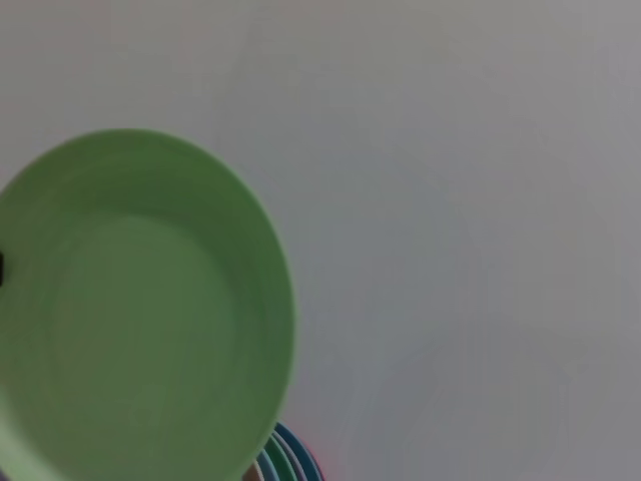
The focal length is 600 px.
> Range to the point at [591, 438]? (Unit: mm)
487
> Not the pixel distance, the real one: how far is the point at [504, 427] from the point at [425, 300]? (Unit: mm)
125
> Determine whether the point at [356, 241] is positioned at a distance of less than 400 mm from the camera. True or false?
false
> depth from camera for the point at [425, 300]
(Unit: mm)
552
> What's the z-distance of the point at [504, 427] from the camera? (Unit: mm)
504
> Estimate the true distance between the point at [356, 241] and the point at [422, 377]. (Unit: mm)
142
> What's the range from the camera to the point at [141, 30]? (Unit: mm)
716
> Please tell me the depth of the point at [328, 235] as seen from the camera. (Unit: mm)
595
